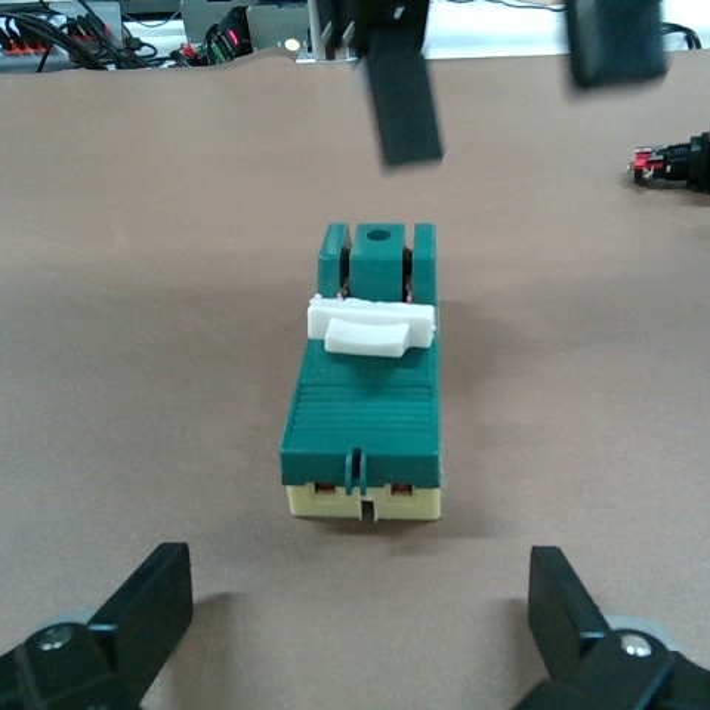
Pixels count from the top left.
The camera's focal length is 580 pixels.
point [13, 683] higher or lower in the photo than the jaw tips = Lower.
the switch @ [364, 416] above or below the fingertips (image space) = Above.
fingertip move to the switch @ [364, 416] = Right: 2 millimetres, up: 47 millimetres, forward: 3 millimetres.
